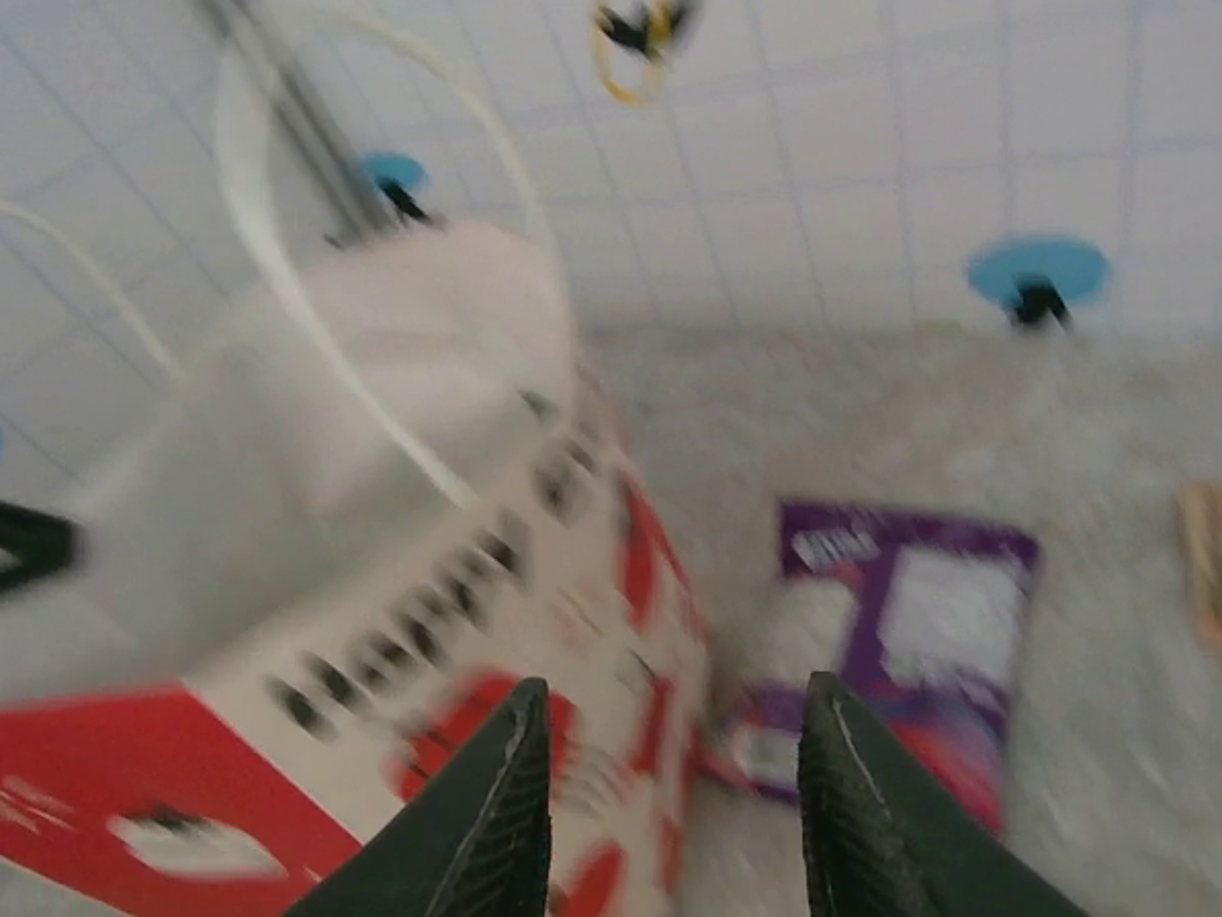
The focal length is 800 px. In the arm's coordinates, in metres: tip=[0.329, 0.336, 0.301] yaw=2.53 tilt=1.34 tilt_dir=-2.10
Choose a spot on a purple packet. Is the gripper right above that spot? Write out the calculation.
Purple packet: pixel (901, 631)
Spot straight below the gripper: below the image
Gap right in the image ≈ 0.024 m
Gap up in the image ≈ 0.176 m
Image right, in the arm's axes = (cos(yaw), sin(yaw)) = (cos(2.53), sin(2.53)) = (-0.819, 0.574)
Image up, in the arm's axes = (-sin(yaw), cos(yaw)) = (-0.574, -0.819)
Move = gap right · image right + gap up · image up = 0.024 · (-0.819, 0.574) + 0.176 · (-0.574, -0.819) = (-0.121, -0.130) m
New position = tip + move = (0.329, 0.336) + (-0.121, -0.130) = (0.208, 0.206) m
Distance to move = √((-0.121)² + (-0.130)²) = 0.178 m
Lined up (within 0.02 m)? 0.178 ≥ 0.02, so no
